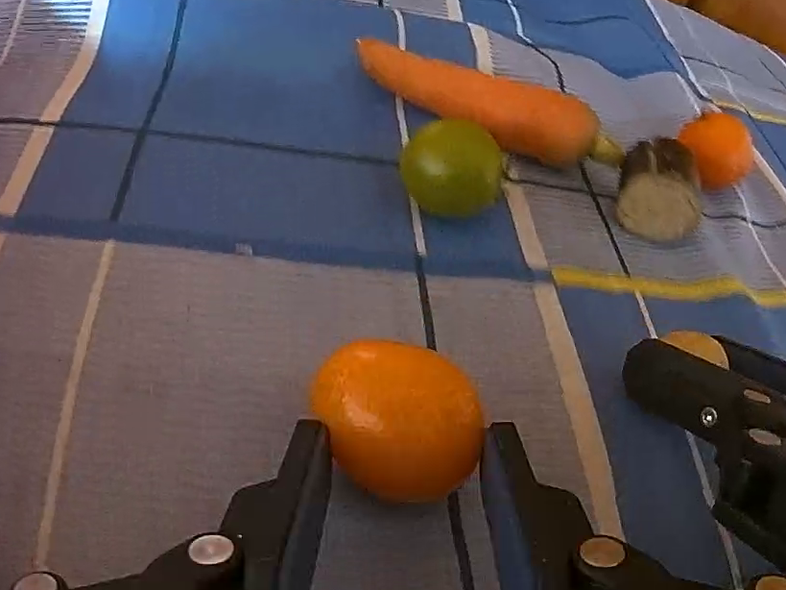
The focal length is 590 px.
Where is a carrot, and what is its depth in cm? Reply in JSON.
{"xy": [538, 122], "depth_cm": 21.7}
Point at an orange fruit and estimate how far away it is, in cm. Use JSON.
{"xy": [399, 408], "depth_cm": 11.6}
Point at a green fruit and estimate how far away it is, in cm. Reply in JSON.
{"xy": [453, 161], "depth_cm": 18.4}
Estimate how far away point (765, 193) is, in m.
0.268
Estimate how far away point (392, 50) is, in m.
0.225
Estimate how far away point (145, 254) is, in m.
0.157
